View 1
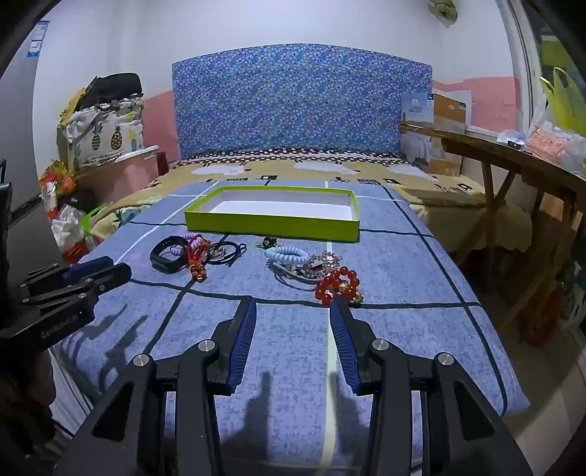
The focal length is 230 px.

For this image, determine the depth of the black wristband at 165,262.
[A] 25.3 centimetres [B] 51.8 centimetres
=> A
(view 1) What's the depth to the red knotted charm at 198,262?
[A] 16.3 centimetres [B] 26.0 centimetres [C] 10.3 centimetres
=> B
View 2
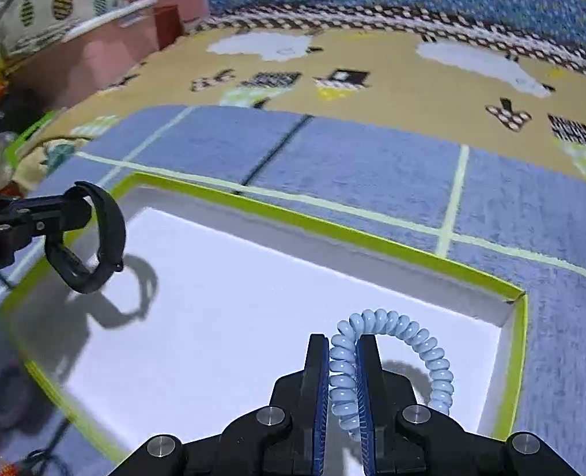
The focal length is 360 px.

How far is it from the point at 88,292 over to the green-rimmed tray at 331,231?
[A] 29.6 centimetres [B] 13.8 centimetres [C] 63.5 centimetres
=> B
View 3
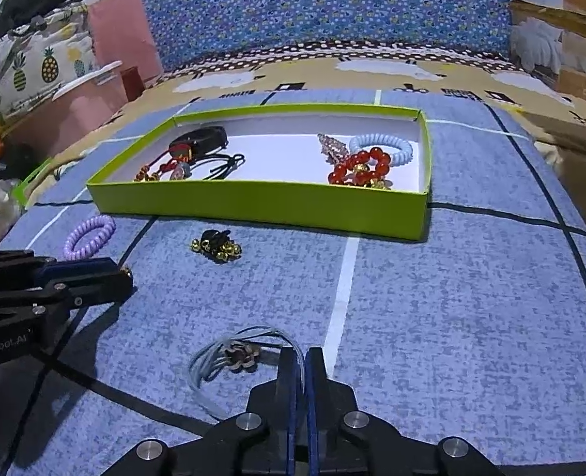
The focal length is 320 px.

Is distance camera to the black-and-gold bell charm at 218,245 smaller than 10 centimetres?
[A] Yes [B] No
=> B
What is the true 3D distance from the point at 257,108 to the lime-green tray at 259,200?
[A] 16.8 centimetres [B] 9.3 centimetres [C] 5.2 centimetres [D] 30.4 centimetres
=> A
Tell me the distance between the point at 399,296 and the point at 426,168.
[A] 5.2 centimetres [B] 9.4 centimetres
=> B
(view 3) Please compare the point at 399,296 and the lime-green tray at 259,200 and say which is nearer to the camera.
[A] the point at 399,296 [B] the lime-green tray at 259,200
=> A
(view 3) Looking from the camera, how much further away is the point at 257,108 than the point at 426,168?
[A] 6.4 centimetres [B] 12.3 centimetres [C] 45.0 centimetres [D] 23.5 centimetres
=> B
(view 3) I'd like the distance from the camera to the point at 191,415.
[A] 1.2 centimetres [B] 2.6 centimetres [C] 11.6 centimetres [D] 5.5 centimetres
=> C
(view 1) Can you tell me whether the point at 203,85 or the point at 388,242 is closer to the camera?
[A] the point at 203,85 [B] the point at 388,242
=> B
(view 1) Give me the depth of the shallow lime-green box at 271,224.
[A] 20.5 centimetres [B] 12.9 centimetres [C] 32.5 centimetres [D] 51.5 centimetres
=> C
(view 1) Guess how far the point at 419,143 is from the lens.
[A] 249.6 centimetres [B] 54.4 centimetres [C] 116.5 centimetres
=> C
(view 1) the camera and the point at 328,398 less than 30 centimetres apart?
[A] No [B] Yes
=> B
